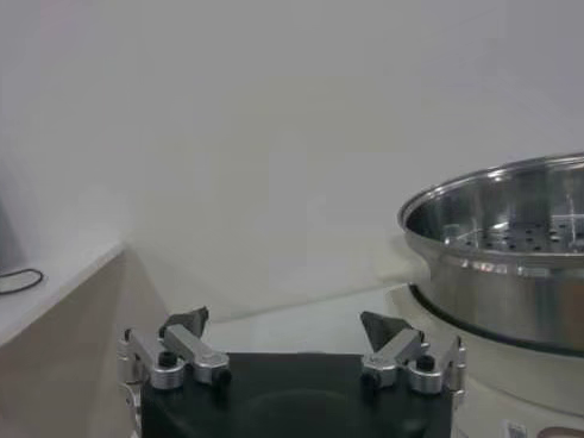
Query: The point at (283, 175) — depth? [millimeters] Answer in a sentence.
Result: In camera coordinates, the point at (283, 175) has a depth of 697 millimeters.
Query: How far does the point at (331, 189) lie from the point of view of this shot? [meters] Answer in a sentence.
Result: From where the picture was taken, the point at (331, 189) is about 0.700 meters away.
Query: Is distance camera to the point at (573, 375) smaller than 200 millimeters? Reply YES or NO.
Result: NO
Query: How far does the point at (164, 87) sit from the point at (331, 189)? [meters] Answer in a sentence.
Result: The real-world distance between the point at (331, 189) and the point at (164, 87) is approximately 0.341 meters.
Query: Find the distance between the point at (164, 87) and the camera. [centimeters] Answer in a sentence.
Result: From the lens, the point at (164, 87) is about 66.8 centimeters away.
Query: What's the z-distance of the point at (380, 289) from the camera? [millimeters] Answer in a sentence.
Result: The distance from the camera to the point at (380, 289) is 724 millimeters.
